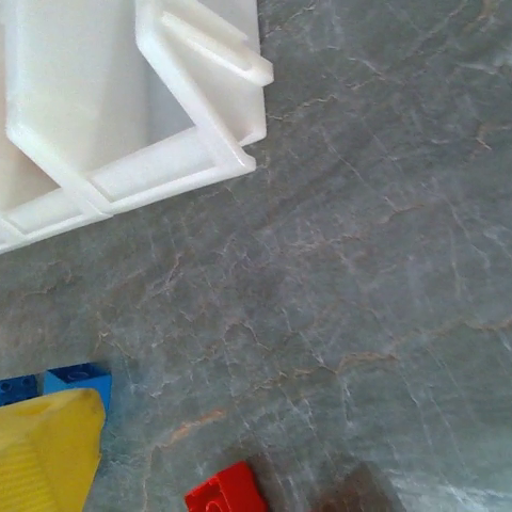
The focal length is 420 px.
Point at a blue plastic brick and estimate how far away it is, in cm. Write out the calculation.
Pixel: (79, 376)
Opposite edges: (46, 371), (110, 391)
Span in the image = sqrt((110 - 46)**2 + (391 - 371)**2) = 67 px
Physical span ~ 4.5 cm
Depth = focal length * physical span / span in the image = 420 * 4.5 / 67 = 28.2 cm
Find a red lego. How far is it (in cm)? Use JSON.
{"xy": [230, 491], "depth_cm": 20.1}
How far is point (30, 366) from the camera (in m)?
0.38
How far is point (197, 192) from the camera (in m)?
0.25
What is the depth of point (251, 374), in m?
0.22
